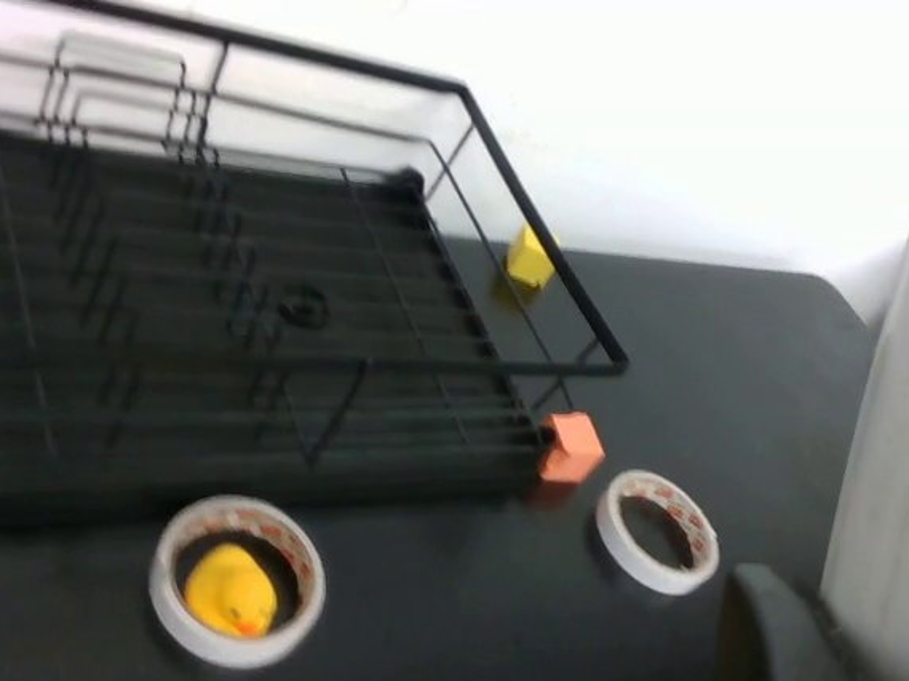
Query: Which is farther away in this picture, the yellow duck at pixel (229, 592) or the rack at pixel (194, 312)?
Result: rack
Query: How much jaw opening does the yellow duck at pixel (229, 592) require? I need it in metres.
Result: 0.054
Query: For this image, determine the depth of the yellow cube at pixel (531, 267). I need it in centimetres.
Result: 89.4
